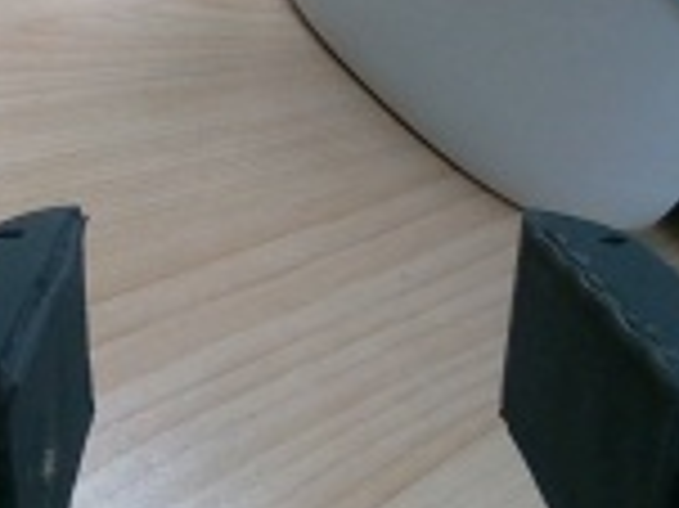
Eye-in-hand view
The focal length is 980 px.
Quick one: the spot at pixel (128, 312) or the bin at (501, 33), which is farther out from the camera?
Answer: The bin at (501, 33) lies farther out.
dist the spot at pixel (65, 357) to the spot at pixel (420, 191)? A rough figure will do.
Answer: About 21 centimetres, straight-line.
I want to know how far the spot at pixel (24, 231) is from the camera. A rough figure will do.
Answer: 10 centimetres, roughly.
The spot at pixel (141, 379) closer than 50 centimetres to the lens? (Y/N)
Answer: Y.
